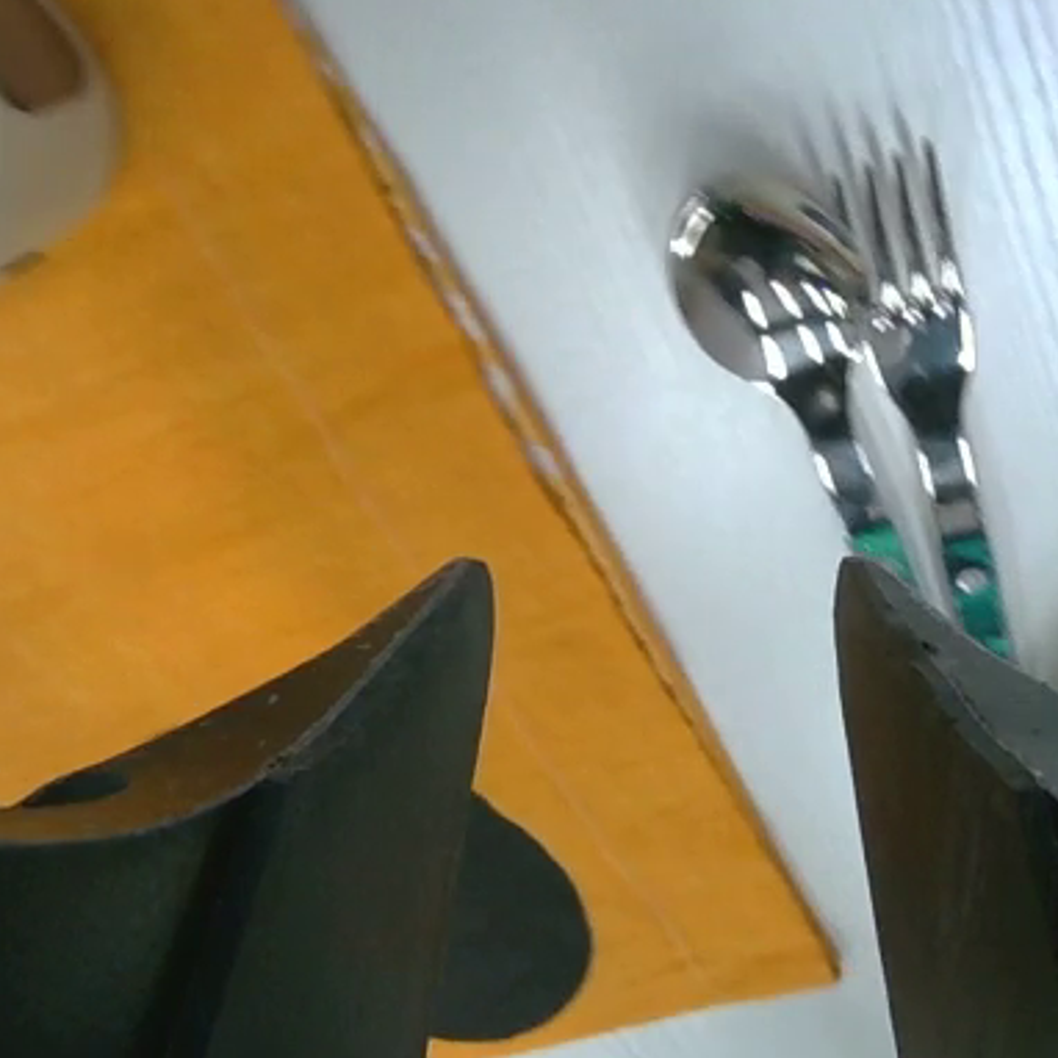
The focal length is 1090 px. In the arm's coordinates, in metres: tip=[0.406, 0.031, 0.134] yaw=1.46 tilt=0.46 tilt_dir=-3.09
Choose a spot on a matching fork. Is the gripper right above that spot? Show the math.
Matching fork: pixel (893, 203)
Where the gripper would land: (702, 333)
Offset right in the image ≈ 0.041 m
Offset up in the image ≈ 0.028 m
Image right, in the arm's axes = (cos(yaw), sin(yaw)) = (cos(1.46), sin(1.46)) = (0.111, 0.994)
Image up, in the arm's axes = (-sin(yaw), cos(yaw)) = (-0.994, 0.111)
Move = offset right * image right + offset up * image up = 0.041 * (0.111, 0.994) + 0.028 * (-0.994, 0.111) = (-0.023, 0.044) m
Target = tip + move = (0.406, 0.031) + (-0.023, 0.044) = (0.383, 0.075) m
Distance to move = sqrt((-0.023)^2 + 0.044^2) = 0.050 m
Lined up (within 0.02 m)? 0.050 >= 0.02, so no
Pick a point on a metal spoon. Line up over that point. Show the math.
Metal spoon: pixel (771, 278)
Where the gripper would land: (702, 333)
Offset right in the image ≈ 0.014 m
Offset up in the image ≈ 0.015 m
Image right, in the arm's axes = (cos(yaw), sin(yaw)) = (cos(1.46), sin(1.46)) = (0.111, 0.994)
Image up, in the arm's axes = (-sin(yaw), cos(yaw)) = (-0.994, 0.111)
Move = offset right * image right + offset up * image up = 0.014 * (0.111, 0.994) + 0.015 * (-0.994, 0.111) = (-0.013, 0.016) m
Target = tip + move = (0.406, 0.031) + (-0.013, 0.016) = (0.393, 0.047) m
Distance to move = sqrt((-0.013)^2 + 0.016^2) = 0.021 m
Lined up before moving (within 0.02 m)? 0.021 >= 0.02, so no
